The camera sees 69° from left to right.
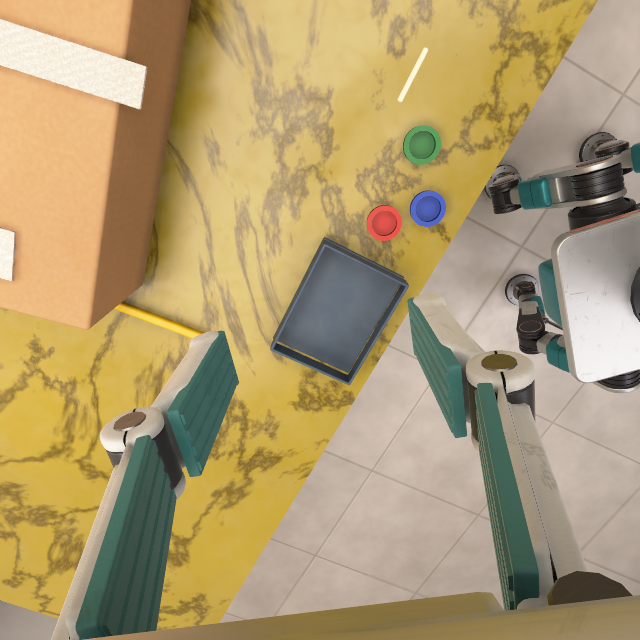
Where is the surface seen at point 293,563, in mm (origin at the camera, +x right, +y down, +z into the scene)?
(-103, 949, 1821)

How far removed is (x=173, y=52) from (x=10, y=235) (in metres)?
0.251

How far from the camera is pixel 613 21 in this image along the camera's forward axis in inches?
45.58

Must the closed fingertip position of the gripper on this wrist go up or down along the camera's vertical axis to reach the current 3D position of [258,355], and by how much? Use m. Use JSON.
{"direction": "down", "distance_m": 0.035}

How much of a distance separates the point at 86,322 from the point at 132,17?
279 millimetres

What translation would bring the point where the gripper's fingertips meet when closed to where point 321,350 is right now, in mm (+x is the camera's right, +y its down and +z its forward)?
(2, 28, 485)

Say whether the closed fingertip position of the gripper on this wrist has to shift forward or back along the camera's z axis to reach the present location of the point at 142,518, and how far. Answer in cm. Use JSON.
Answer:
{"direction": "back", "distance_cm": 6.7}

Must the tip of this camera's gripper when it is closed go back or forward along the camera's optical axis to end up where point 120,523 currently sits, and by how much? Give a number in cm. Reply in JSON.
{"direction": "back", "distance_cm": 7.7}

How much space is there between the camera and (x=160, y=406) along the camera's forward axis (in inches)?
5.45

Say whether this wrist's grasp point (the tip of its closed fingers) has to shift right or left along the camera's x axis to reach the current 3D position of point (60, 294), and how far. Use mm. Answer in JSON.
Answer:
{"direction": "left", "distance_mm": 257}

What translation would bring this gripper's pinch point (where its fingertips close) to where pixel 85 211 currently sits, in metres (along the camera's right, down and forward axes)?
(-0.217, -0.115, 0.261)

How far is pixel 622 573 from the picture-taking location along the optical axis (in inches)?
72.33

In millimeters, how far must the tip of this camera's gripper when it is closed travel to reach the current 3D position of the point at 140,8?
383

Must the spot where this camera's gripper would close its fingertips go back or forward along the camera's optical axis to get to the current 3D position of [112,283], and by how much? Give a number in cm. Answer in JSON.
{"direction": "forward", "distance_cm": 33.5}

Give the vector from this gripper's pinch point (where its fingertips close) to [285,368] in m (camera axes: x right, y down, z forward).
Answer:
(-0.049, 0.055, 0.499)

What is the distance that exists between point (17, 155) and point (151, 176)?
0.143 metres

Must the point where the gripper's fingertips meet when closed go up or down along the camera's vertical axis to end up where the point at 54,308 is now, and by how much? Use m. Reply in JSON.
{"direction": "up", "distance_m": 0.027}

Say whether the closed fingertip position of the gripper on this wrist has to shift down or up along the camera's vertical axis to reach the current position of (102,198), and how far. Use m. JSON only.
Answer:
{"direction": "up", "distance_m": 0.127}

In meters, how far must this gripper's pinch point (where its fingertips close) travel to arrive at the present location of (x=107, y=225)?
0.361

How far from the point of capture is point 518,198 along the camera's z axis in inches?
39.06
